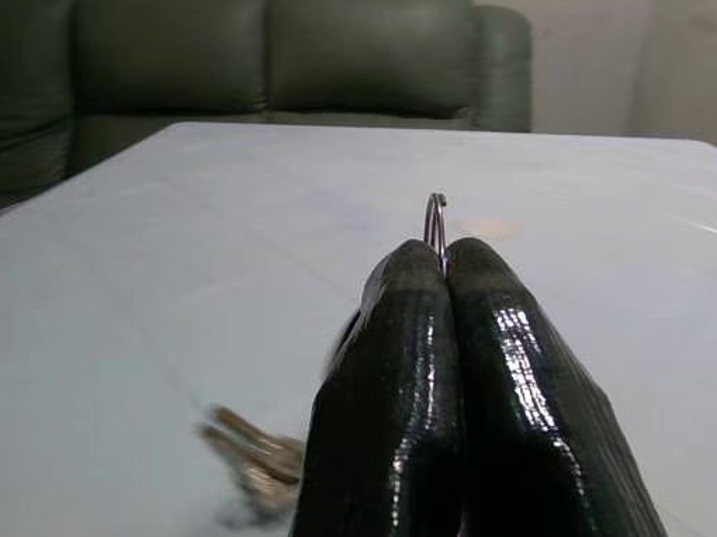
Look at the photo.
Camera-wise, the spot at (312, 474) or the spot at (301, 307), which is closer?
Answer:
The spot at (312, 474)
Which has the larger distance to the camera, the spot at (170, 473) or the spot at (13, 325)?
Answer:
The spot at (13, 325)
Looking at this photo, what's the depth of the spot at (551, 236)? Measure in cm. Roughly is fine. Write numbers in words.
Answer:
Forty-four centimetres
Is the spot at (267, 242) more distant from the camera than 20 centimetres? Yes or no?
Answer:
Yes
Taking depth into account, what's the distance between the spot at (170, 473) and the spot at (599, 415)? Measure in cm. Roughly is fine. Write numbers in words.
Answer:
Nineteen centimetres
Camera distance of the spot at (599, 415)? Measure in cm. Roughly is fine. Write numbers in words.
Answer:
Six centimetres
